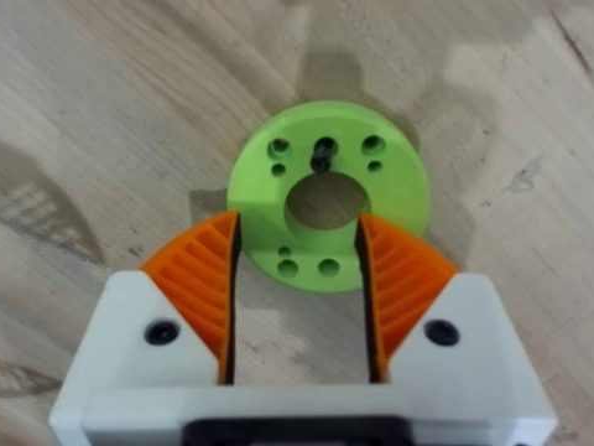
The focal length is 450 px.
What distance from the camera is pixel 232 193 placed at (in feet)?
0.63

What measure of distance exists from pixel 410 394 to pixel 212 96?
0.472 ft

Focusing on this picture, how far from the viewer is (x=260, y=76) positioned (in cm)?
19.1

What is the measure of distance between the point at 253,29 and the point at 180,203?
3.47 inches

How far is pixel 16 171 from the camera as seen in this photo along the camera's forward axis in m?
0.22

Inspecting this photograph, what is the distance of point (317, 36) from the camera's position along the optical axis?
0.18 metres

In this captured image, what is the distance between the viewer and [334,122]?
0.18 m

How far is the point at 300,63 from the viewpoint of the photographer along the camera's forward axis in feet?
0.62

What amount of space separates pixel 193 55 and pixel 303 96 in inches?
1.94

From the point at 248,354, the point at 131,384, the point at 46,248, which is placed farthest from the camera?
the point at 248,354

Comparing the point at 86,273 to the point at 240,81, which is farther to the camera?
the point at 86,273

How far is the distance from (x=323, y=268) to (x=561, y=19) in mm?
139

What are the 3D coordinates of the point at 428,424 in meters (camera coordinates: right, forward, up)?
(0.031, 0.108, -0.047)

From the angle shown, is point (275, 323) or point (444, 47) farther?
point (275, 323)

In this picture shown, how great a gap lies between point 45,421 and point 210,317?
0.22m

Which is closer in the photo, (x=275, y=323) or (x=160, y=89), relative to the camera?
(x=160, y=89)

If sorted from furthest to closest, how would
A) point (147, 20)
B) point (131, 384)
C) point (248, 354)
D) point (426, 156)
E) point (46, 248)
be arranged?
point (248, 354), point (46, 248), point (426, 156), point (147, 20), point (131, 384)

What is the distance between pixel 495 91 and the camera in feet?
0.63

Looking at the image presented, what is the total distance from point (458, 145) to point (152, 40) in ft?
0.46

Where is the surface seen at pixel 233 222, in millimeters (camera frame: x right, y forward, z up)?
(-27, 188, 0)

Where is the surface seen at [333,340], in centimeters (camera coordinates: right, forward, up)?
(2.0, 25.5, -6.6)

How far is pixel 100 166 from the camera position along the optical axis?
213 mm

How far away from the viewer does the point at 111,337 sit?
0.14 meters
